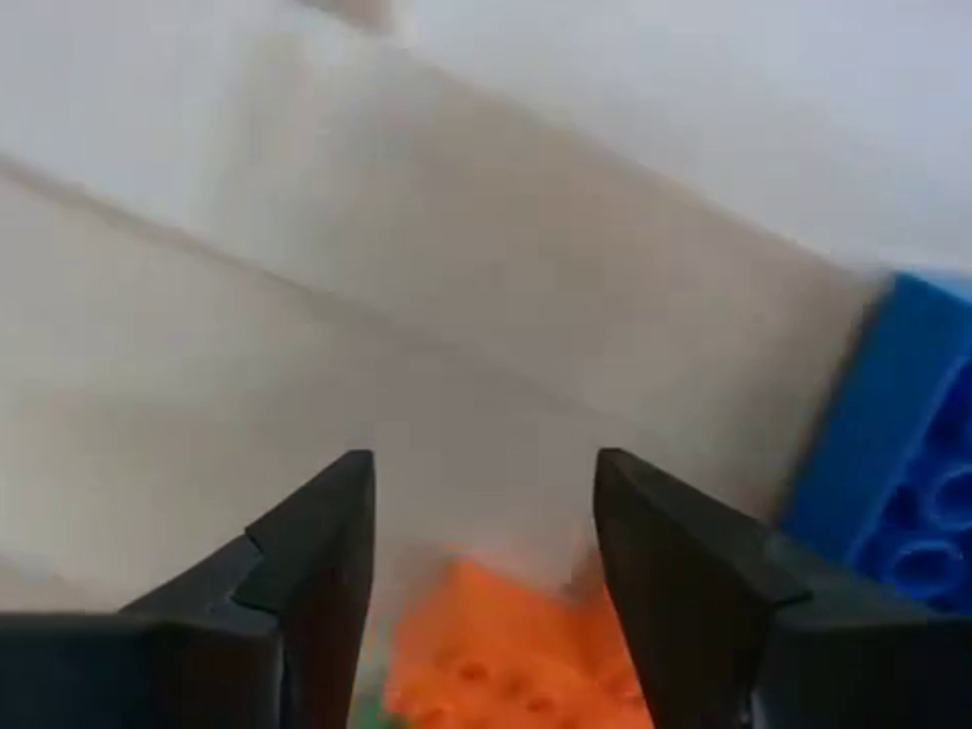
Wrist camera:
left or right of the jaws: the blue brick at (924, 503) Looks like right.
